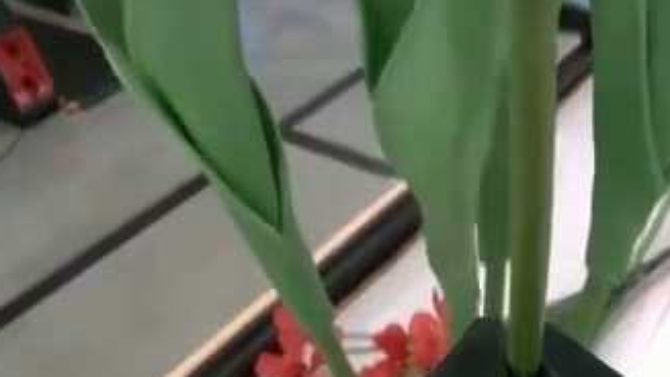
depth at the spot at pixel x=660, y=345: 0.319 m.
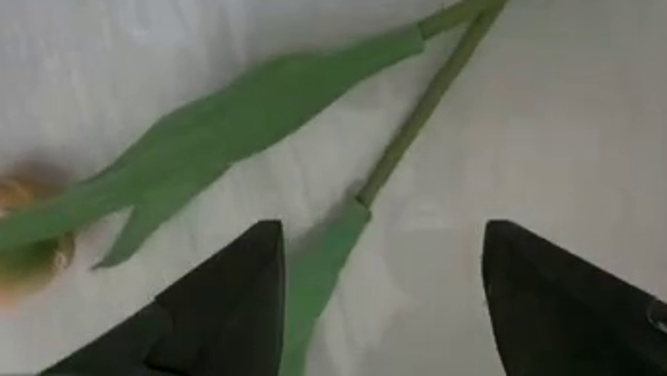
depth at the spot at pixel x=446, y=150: 0.158 m.
